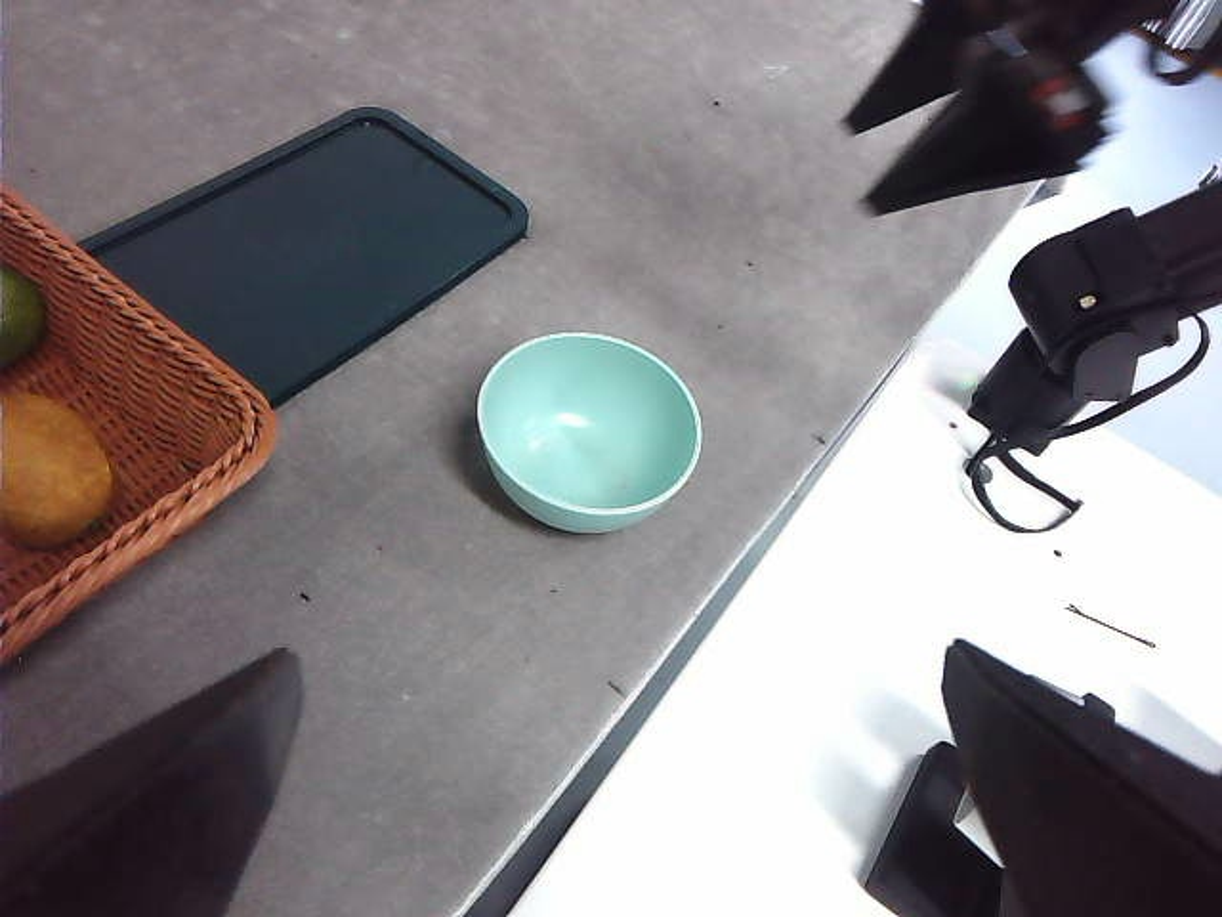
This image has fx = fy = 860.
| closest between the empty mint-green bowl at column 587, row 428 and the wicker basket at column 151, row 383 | wicker basket |
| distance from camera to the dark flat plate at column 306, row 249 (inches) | 21.8 |
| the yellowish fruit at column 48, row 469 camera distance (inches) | 14.8 |
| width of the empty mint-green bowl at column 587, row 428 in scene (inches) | 4.9 |
